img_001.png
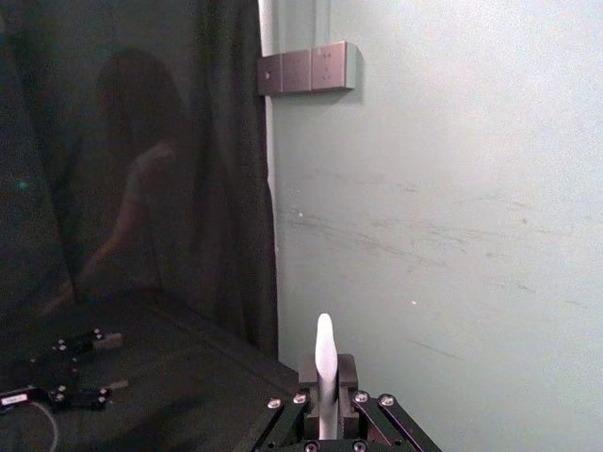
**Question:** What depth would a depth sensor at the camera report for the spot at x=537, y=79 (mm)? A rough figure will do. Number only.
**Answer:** 567

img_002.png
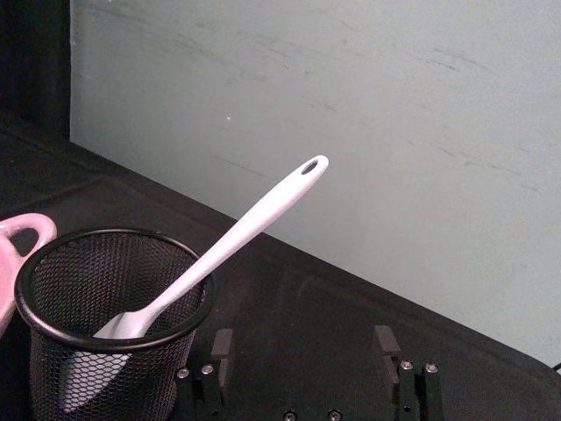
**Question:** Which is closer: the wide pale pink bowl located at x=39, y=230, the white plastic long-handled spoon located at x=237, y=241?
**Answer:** white plastic long-handled spoon

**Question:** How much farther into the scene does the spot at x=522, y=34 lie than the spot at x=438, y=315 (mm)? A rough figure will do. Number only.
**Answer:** 125

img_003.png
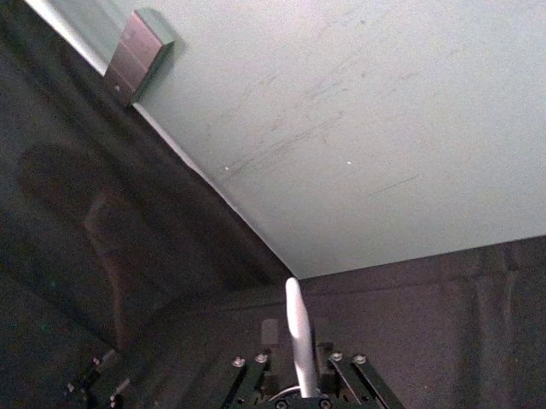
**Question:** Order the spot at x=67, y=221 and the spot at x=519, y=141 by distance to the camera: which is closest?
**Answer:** spot at x=519, y=141

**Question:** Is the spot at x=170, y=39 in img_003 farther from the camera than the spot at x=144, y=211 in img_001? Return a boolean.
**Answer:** False

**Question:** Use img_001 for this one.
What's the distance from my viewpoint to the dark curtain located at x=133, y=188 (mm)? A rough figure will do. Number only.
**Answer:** 873

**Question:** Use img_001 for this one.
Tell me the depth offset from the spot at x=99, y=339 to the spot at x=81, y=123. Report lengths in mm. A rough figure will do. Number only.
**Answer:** 288

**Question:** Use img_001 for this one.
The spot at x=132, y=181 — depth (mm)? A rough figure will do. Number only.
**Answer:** 868

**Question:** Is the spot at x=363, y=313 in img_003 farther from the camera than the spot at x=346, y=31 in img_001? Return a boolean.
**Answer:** False

